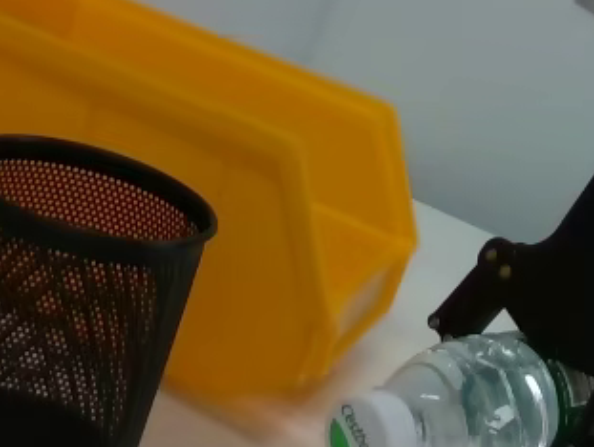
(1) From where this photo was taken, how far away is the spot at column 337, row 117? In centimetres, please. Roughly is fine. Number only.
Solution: 56
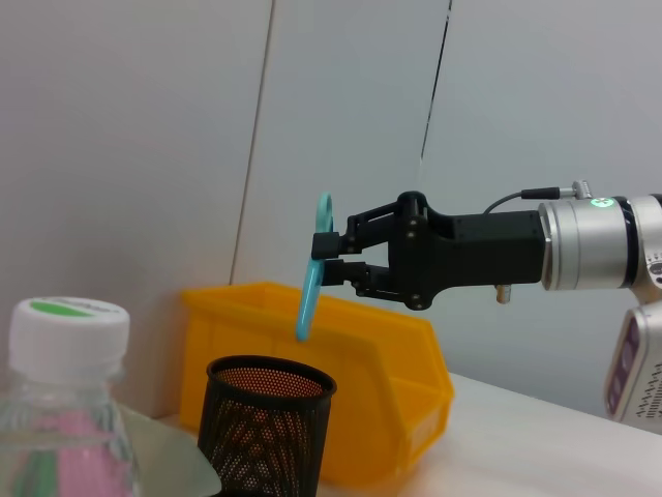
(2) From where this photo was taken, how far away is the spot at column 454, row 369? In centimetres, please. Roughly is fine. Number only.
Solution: 94
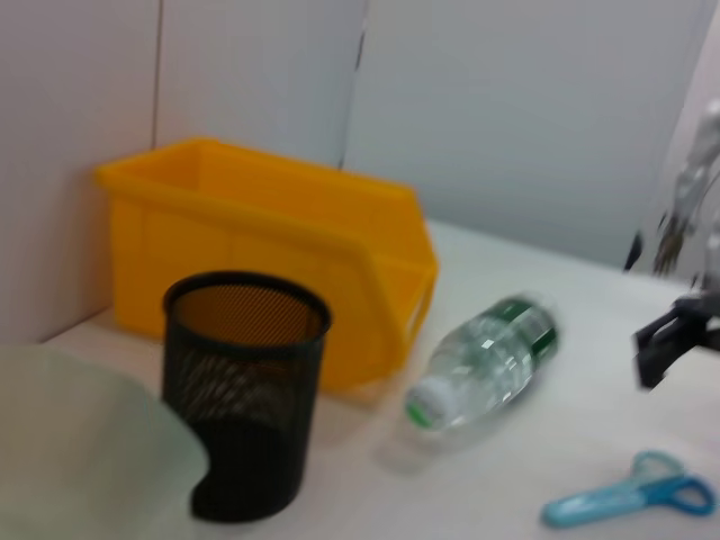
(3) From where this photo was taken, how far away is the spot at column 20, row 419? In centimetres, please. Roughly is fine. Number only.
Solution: 34
